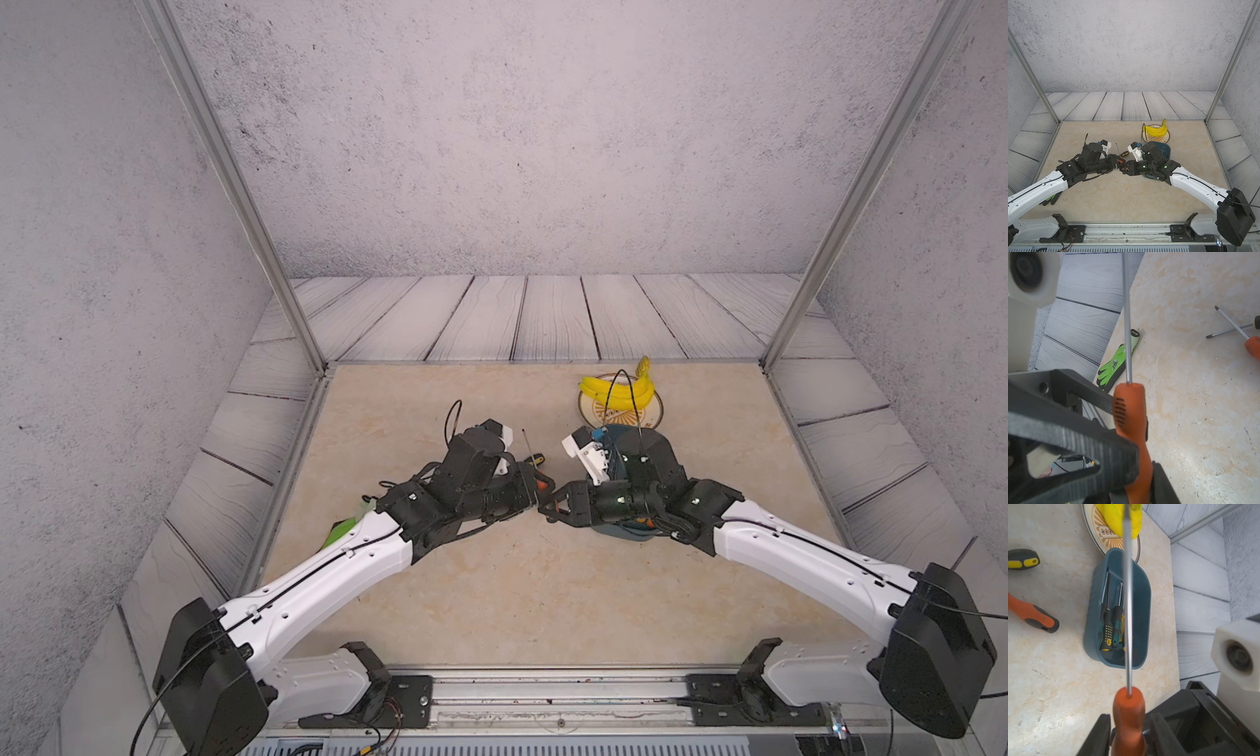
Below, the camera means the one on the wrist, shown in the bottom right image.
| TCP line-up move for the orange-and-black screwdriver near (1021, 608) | Left 15.3 centimeters, up 2.9 centimeters. |
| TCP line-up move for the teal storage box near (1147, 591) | Right 6.0 centimeters, up 1.5 centimeters. |
